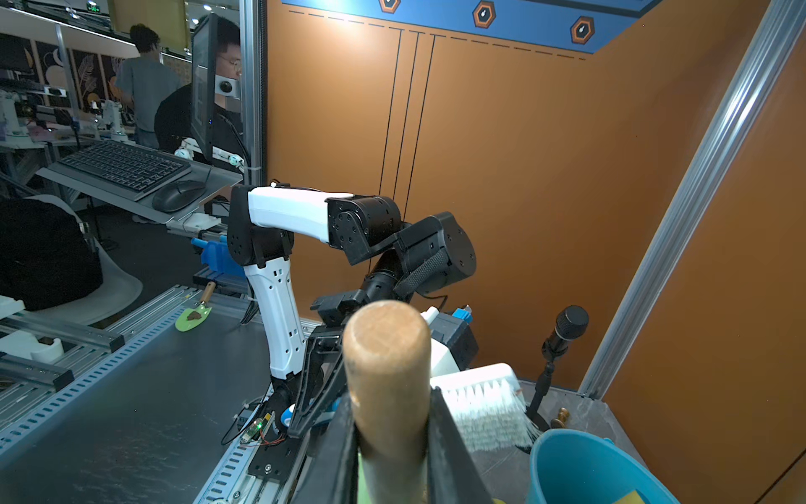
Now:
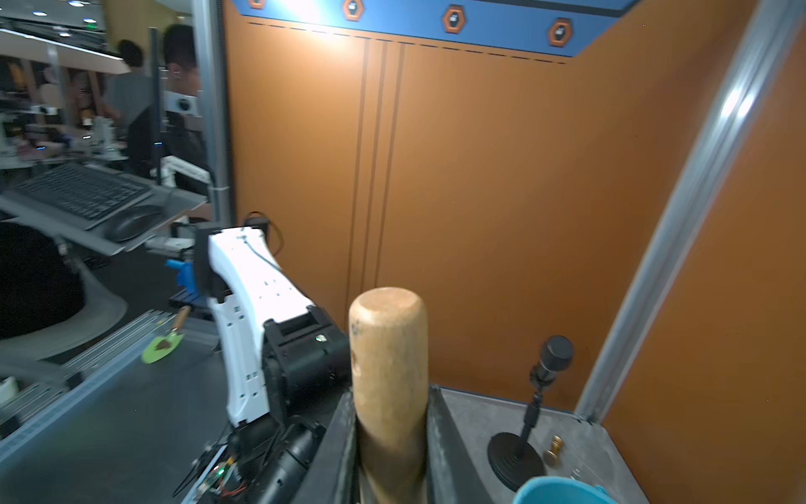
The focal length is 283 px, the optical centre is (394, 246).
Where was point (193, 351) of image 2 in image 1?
[221, 323]
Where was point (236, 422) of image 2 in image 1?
[283, 375]
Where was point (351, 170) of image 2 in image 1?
[378, 155]
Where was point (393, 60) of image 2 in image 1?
[425, 51]
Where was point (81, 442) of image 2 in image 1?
[130, 396]
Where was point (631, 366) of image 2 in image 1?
[634, 346]
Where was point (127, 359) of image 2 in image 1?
[161, 327]
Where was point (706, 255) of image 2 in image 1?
[707, 242]
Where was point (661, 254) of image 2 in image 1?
[665, 241]
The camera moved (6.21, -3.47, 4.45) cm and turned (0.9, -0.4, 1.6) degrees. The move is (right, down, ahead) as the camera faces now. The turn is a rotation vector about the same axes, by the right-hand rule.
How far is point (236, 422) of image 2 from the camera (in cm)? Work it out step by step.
Same point in image 1: (283, 375)
Lens distortion: small, but non-square pixels can throw off triangulation
Estimated depth: about 45.9 cm
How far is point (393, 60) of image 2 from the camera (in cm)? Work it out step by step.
Same point in image 1: (425, 51)
Lens distortion: small, but non-square pixels can throw off triangulation
Estimated depth: about 57.5 cm
